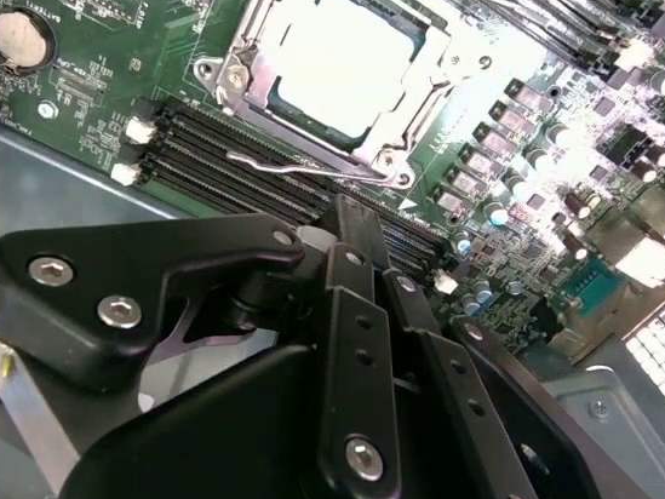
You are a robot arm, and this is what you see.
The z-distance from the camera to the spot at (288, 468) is 66 millimeters.
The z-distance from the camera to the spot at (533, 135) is 206 millimeters.
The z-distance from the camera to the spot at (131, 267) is 82 millimeters.
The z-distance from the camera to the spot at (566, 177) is 216 millimeters.
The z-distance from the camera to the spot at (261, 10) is 174 millimeters.
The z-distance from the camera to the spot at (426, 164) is 212 millimeters.
